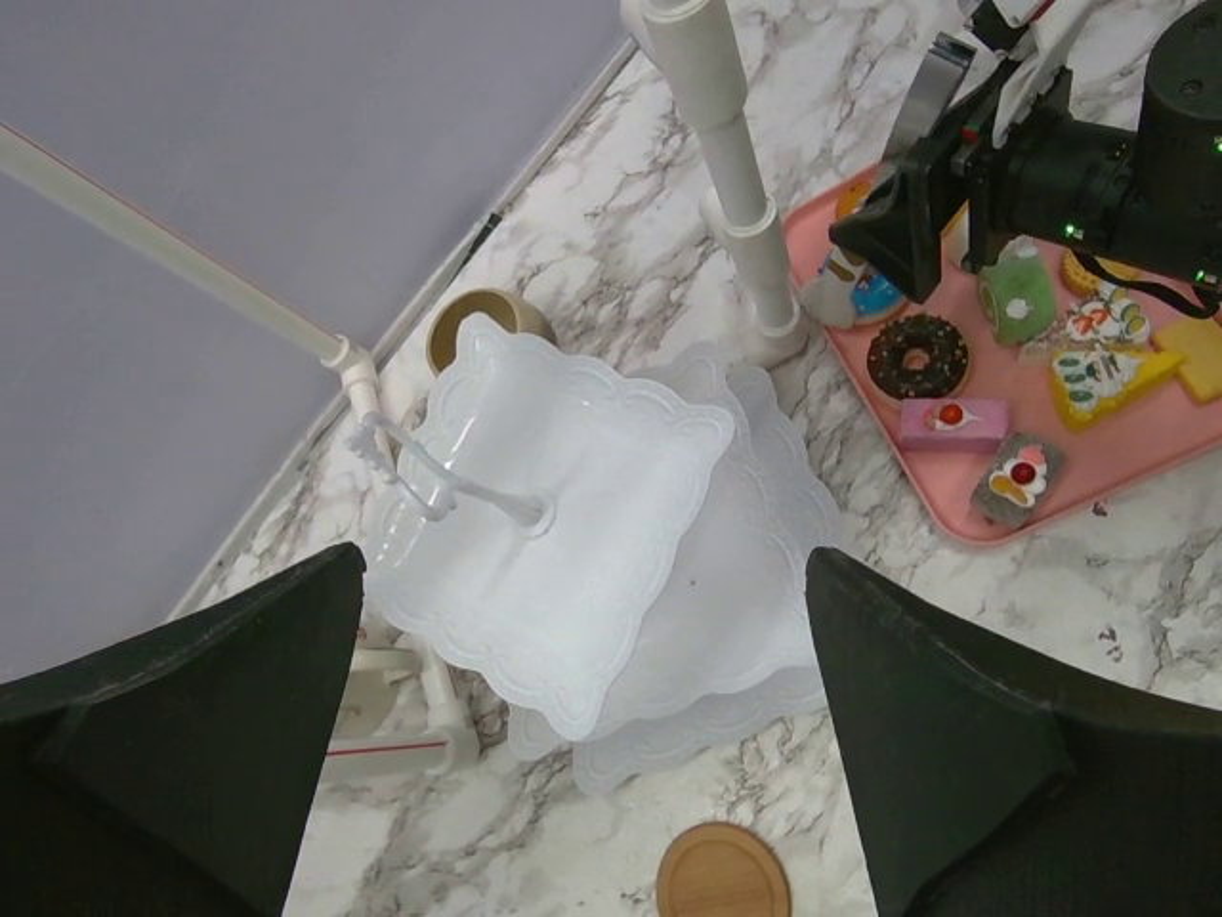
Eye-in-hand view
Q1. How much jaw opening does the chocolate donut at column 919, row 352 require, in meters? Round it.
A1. around 0.07 m

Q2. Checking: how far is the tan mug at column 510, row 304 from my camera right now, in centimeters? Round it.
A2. around 59 cm

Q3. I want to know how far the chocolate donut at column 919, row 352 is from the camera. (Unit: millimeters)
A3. around 530 mm

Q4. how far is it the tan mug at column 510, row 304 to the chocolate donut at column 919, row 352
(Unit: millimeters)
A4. around 308 mm

